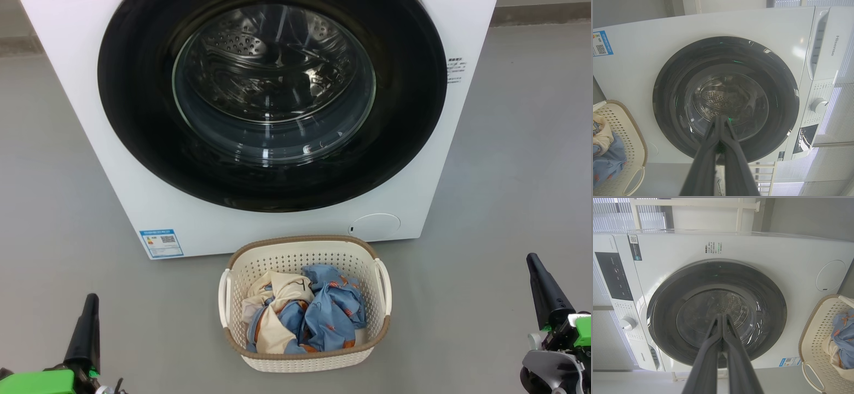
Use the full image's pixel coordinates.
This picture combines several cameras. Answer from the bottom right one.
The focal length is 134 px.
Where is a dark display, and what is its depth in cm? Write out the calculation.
Position in the image: (614, 275)
Endpoints: (606, 252), (623, 299)
Size in the image = sqrt((623 - 606)**2 + (299 - 252)**2) = 50 px
True size ~ 14.6 cm
Distance = focal length * true size / size in the image = 134 * 14.6 / 50 = 39.1 cm
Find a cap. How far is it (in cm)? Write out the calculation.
Position in the image: (831, 275)
Endpoints: (823, 291), (839, 260)
Size in the image = sqrt((839 - 823)**2 + (291 - 260)**2) = 35 px
True size ~ 10.9 cm
Distance = focal length * true size / size in the image = 134 * 10.9 / 35 = 41.7 cm
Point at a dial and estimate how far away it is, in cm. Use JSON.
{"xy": [627, 323], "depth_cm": 45.4}
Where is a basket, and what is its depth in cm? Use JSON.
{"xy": [814, 340], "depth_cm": 47.8}
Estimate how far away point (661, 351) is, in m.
0.531
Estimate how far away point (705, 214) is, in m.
1.014
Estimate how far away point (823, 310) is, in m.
0.418
